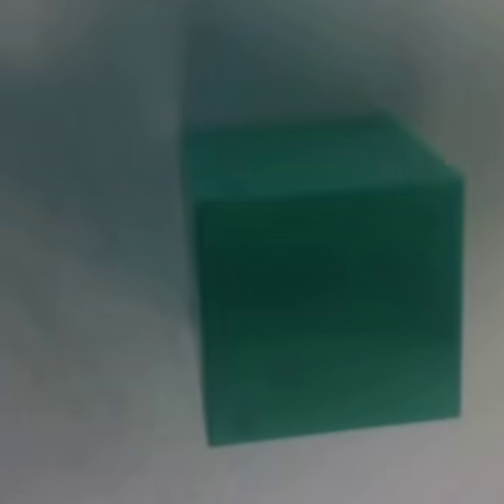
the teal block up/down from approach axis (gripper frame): Up 1.4 centimeters
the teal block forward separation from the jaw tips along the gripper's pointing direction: 1.6 centimeters
